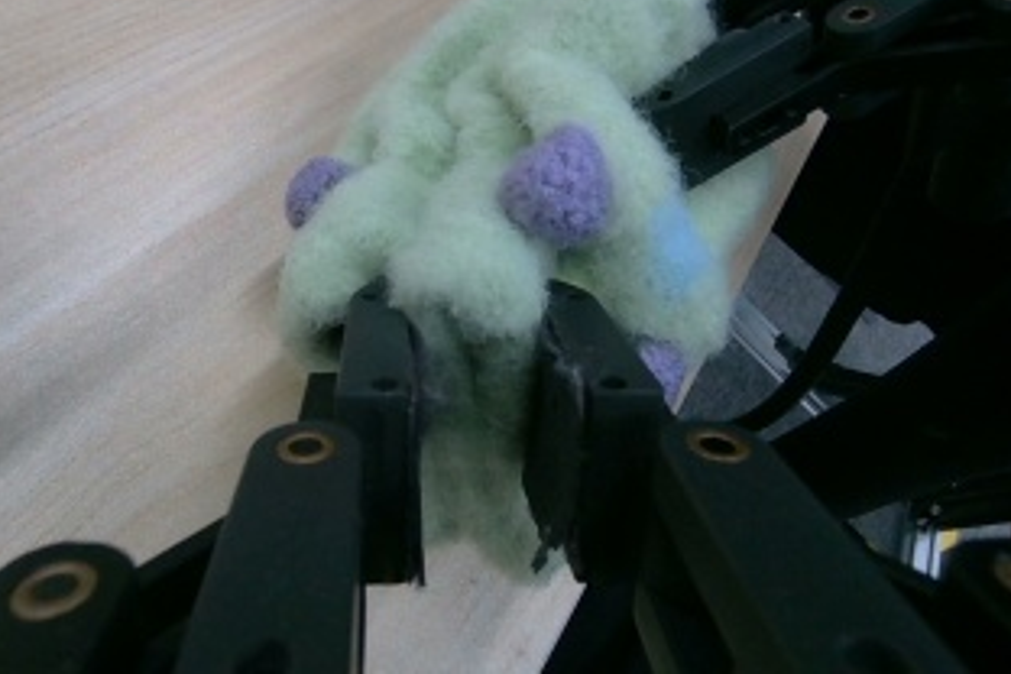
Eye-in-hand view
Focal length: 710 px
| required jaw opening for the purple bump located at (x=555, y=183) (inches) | 0.5 |
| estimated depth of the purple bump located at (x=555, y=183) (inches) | 3.4 |
